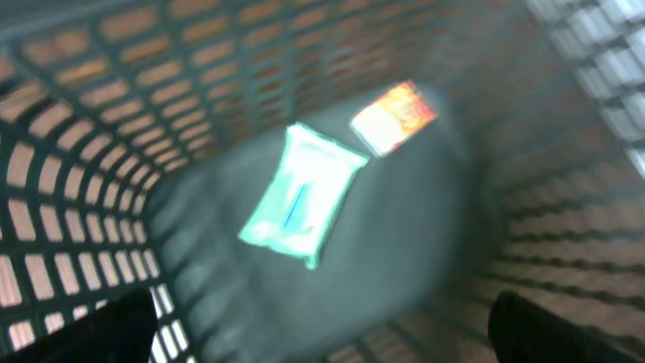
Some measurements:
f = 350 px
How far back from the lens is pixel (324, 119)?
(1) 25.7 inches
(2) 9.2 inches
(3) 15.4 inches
(3)

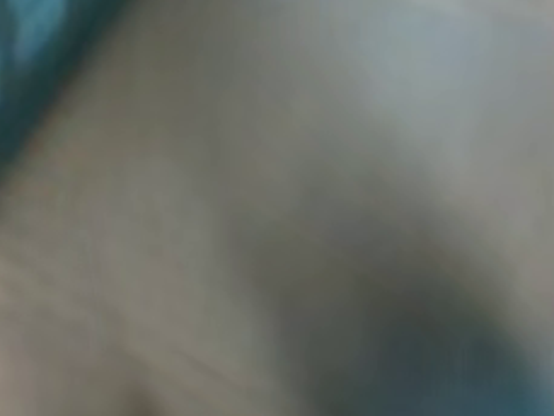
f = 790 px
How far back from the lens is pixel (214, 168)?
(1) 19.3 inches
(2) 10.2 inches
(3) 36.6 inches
(2)

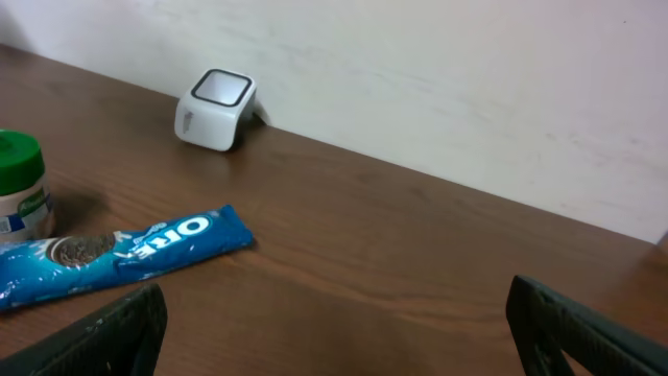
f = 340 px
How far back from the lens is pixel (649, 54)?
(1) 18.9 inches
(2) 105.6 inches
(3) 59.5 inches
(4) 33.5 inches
(1)

